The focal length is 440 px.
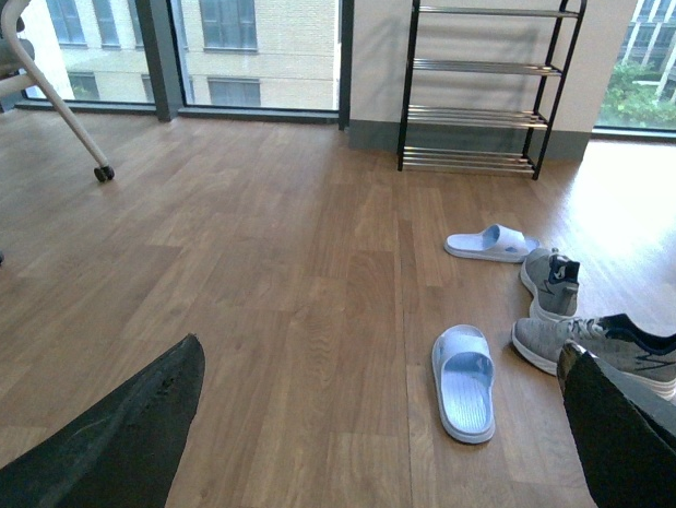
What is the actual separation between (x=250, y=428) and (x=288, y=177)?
1049mm

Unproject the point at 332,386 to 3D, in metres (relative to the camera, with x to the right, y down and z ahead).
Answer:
(-0.009, 0.226, 0.742)

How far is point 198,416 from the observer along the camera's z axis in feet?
2.259

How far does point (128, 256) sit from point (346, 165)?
873 mm

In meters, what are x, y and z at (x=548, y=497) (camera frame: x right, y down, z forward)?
(0.286, 0.330, 0.580)

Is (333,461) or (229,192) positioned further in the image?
(229,192)

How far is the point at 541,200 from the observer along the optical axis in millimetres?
1404

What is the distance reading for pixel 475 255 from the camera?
109.7cm

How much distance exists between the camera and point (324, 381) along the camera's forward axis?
751mm

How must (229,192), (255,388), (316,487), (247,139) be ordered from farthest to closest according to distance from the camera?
(247,139) > (229,192) > (255,388) > (316,487)

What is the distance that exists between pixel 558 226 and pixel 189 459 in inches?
43.99

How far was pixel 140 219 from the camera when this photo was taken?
4.189 feet

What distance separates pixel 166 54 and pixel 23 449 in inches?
72.44

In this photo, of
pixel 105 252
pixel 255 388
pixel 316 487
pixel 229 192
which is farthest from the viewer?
pixel 229 192

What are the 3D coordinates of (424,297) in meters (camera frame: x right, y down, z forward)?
(0.190, 0.096, 0.957)

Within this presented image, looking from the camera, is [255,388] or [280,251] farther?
[280,251]

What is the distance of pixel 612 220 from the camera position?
1279 mm

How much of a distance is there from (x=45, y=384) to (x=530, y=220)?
4.072ft

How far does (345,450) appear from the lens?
0.637 meters

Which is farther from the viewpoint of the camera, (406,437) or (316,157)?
(316,157)

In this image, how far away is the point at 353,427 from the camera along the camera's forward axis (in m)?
0.671

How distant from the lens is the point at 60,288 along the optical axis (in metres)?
0.978

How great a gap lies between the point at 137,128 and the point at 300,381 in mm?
1803
